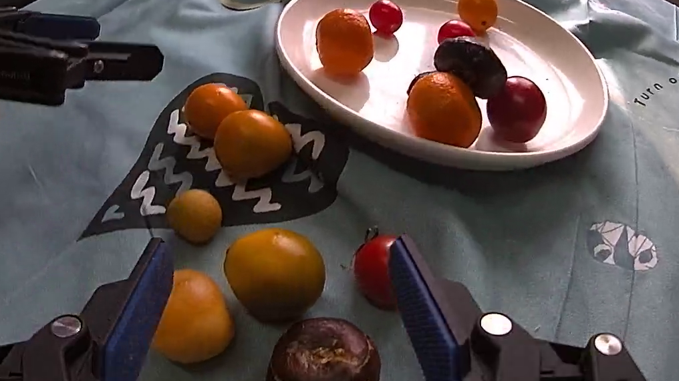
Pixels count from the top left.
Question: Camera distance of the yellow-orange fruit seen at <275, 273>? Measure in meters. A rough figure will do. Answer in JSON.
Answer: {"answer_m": 0.15}

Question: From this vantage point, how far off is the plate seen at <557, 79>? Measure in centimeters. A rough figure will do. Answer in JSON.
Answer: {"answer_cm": 28}

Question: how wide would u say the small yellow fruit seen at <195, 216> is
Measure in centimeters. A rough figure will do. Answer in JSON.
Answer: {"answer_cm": 3}

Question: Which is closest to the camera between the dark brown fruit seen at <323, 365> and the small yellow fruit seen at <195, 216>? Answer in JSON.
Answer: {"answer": "dark brown fruit"}

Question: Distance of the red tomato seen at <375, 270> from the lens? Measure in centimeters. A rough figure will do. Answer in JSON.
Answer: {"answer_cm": 16}

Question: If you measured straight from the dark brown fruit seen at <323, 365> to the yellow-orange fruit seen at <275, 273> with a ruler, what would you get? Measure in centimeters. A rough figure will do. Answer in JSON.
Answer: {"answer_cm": 4}

